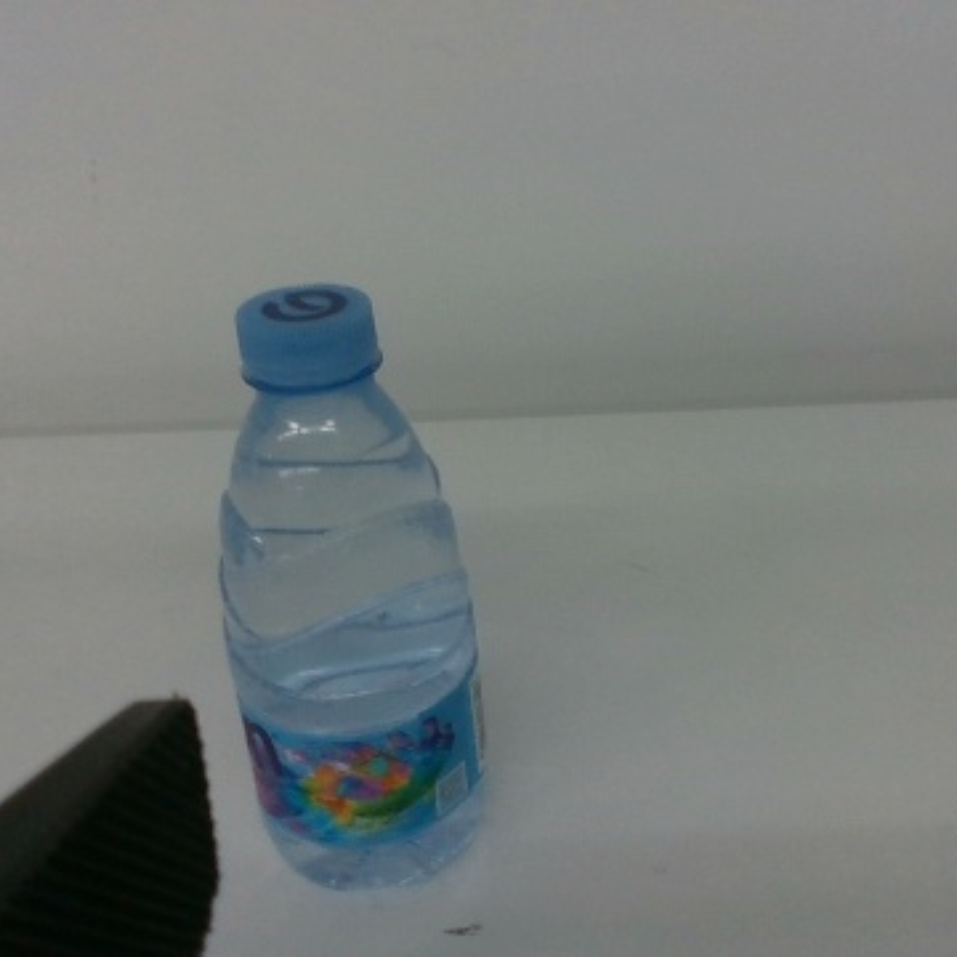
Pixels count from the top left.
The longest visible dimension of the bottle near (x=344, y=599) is 161 millimeters.
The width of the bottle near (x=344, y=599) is 60 millimeters.
